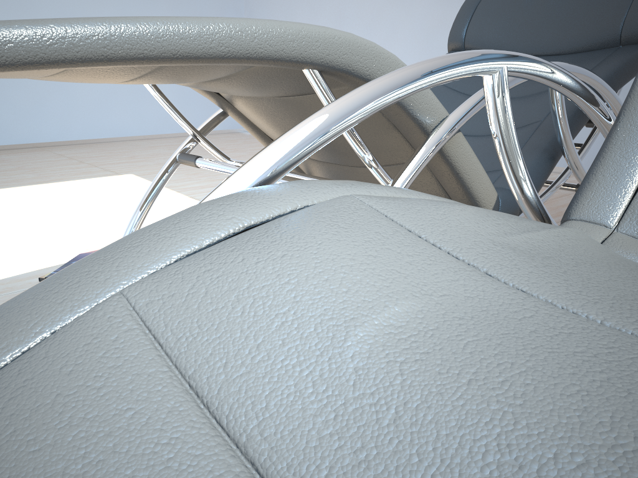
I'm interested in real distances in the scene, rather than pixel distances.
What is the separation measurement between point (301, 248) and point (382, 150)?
90cm

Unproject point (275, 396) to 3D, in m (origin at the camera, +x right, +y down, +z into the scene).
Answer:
(-0.02, 0.07, 0.25)

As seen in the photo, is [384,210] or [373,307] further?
[384,210]

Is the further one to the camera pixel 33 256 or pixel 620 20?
pixel 33 256

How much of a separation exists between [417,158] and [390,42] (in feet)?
13.2

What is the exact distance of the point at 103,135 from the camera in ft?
17.7

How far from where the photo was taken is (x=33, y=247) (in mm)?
2121

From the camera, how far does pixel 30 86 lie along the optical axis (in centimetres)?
488

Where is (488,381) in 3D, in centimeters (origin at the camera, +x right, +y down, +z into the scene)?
(7, 6, 23)

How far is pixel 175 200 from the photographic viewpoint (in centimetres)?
293

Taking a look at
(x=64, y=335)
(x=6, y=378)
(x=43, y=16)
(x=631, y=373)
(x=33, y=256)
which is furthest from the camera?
(x=43, y=16)

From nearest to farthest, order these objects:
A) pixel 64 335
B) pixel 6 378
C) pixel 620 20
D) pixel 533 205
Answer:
pixel 6 378 < pixel 64 335 < pixel 533 205 < pixel 620 20

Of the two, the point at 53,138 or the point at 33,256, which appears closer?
the point at 33,256

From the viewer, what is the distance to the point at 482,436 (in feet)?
0.68

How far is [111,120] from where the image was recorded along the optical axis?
5.41 metres

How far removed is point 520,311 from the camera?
29 cm

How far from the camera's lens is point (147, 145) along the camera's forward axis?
5.16 metres

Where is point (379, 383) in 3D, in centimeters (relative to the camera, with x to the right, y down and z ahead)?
(3, 6, 24)

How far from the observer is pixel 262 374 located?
26 centimetres

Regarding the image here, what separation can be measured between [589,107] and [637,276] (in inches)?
25.3

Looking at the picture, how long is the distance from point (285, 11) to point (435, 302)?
19.1 ft

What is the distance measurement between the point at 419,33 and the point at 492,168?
3.32 metres

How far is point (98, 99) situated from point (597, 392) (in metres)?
5.71
